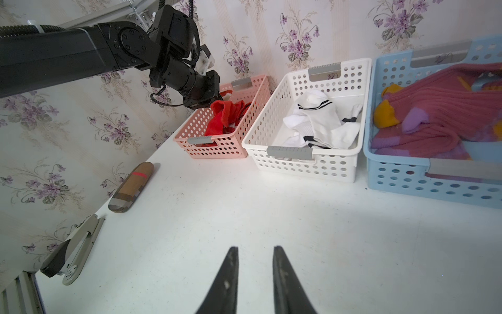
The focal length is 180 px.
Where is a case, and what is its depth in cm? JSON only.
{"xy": [131, 187], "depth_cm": 50.1}
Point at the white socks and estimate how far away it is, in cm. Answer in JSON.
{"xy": [320, 122], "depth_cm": 34.3}
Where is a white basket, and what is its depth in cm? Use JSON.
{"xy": [307, 168], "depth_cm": 31.7}
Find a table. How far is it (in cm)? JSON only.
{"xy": [244, 212], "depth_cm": 34.3}
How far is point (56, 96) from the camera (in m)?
0.505
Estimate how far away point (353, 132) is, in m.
0.318
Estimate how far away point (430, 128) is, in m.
0.259
